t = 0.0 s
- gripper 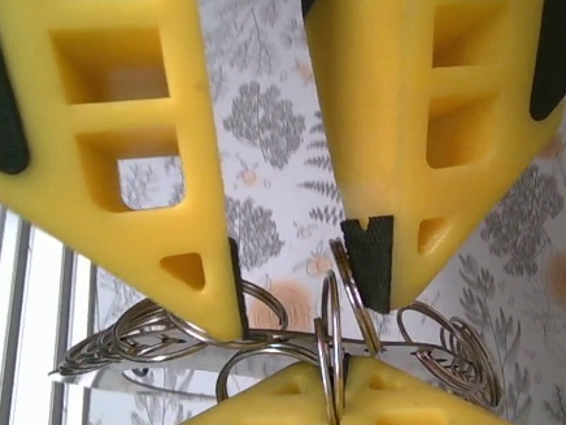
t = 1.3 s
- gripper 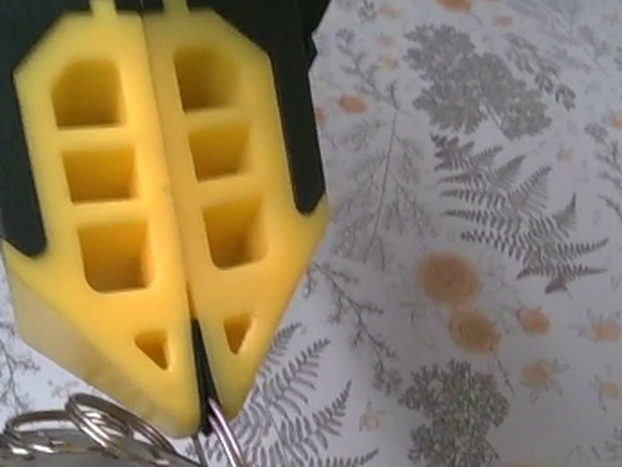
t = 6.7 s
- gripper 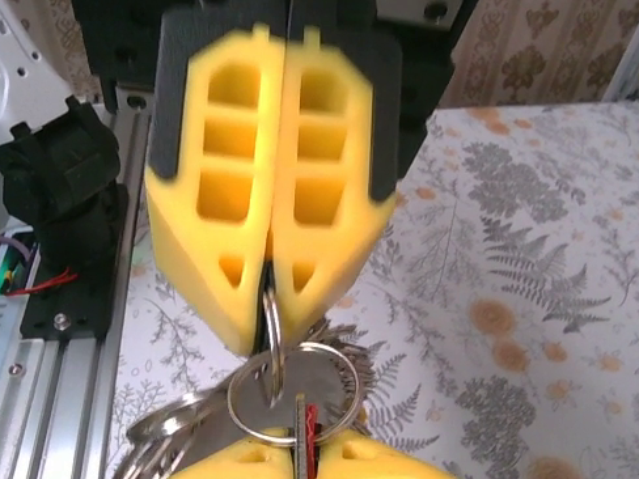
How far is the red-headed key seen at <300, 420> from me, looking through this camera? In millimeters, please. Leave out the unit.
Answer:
85
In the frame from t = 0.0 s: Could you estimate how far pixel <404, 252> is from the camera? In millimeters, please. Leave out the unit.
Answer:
71
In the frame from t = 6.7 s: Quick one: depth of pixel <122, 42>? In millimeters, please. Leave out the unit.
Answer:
135
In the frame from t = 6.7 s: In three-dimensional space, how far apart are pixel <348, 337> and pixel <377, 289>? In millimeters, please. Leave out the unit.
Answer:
62
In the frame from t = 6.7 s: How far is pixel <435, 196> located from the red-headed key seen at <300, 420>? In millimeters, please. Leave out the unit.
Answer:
517
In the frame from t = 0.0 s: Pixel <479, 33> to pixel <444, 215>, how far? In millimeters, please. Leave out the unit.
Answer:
25
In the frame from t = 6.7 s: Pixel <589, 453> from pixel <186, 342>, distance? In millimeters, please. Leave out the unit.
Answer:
318
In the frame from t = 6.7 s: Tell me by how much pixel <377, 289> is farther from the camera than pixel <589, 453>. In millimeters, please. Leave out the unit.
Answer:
104
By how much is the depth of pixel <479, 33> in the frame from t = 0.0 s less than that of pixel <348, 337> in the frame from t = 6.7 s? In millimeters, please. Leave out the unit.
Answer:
366
